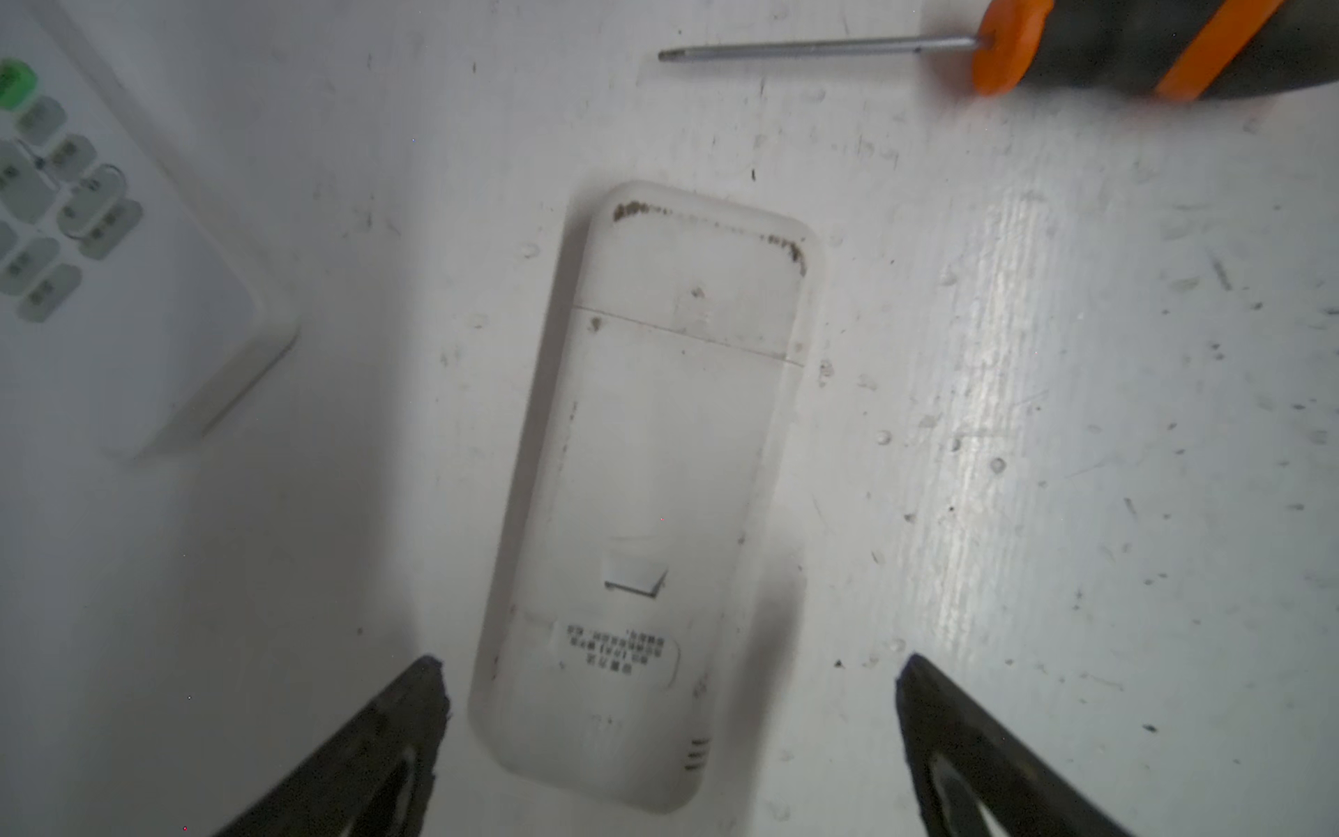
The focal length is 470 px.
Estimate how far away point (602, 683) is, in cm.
10.9
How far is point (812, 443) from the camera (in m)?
0.12
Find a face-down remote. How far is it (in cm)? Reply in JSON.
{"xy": [667, 471], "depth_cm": 10.7}
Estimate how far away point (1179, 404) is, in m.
0.11
